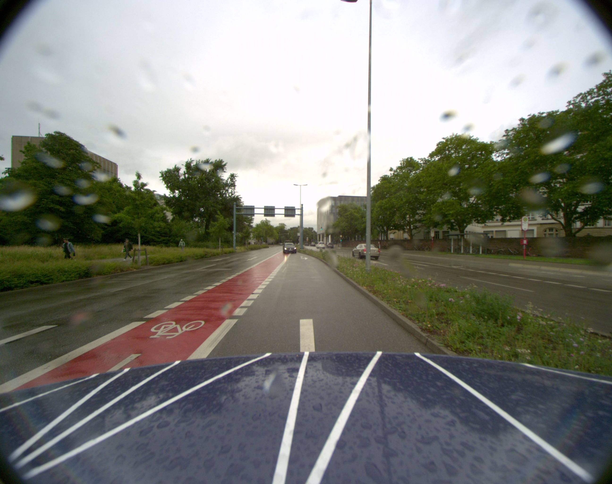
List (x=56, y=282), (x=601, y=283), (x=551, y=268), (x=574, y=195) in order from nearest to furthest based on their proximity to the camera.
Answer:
(x=56, y=282)
(x=601, y=283)
(x=551, y=268)
(x=574, y=195)

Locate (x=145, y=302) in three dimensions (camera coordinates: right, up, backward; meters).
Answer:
(-4.80, -1.73, -6.37)

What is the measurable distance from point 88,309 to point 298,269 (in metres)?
9.40

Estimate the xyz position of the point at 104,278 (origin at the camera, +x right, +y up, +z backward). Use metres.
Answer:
(-9.73, -1.64, -10.33)

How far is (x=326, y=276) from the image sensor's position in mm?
10631

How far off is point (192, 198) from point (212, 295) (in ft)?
130

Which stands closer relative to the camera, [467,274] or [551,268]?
[467,274]

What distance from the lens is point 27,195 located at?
1703 centimetres

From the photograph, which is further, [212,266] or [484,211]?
[484,211]

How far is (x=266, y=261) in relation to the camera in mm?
19338

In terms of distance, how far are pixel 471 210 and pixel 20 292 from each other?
38.4 m

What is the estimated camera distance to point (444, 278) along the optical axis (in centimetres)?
1016

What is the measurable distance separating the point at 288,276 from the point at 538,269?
1595 centimetres

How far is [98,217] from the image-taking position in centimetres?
2066

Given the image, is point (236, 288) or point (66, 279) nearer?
point (236, 288)

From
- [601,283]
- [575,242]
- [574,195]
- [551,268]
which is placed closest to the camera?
[601,283]

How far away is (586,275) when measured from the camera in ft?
37.0

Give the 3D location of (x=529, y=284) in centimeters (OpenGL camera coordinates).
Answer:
(927, -168, -895)

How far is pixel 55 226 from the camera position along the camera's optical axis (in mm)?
18306

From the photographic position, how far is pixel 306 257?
22.8 m

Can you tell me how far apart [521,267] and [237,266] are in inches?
782

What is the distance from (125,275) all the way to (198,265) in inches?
204

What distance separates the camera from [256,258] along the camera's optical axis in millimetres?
23266
